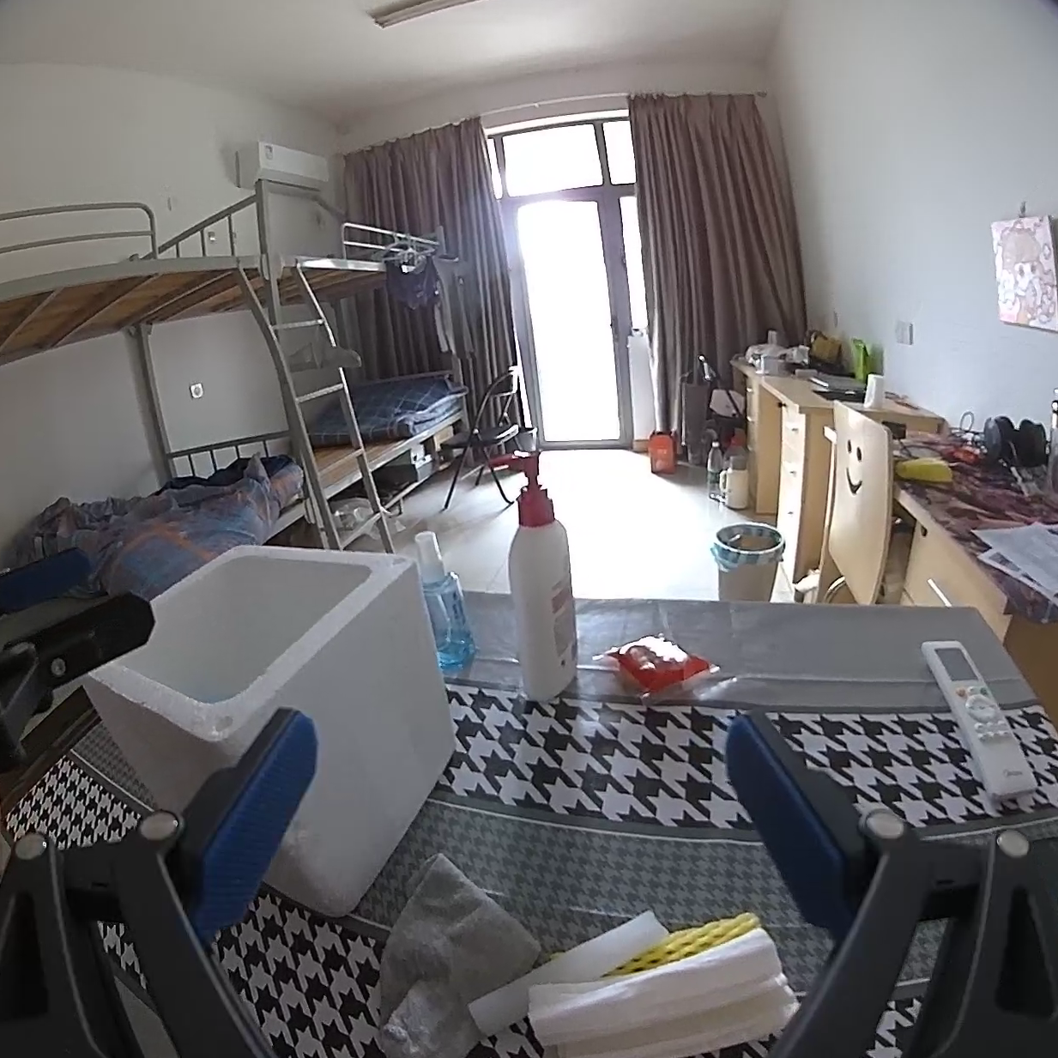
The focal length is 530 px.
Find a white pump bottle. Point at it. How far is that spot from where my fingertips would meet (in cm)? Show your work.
Where the fingertips would meet: at (524, 713), depth ≈ 12.9 cm
White pump bottle: at (541, 584), depth ≈ 38.4 cm
Forward = object depth − fingertip depth = 38.4 − 12.9 = 25.5 cm
Right of the fingertips ≈ 1.5 cm
Down from the fingertips ≈ -2.4 cm
Total distance = √(forward² + right² + down²) = √(25.5² + 1.5² + (-2.4)²) = 25.7 cm
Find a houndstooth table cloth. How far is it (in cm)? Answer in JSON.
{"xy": [606, 756], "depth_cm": 36.3}
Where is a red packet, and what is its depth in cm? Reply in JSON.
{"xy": [657, 657], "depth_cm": 42.2}
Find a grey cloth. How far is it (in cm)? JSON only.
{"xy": [443, 953], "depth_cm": 22.0}
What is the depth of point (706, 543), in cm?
236.1
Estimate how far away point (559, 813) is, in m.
0.32
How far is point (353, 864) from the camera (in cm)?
25.7
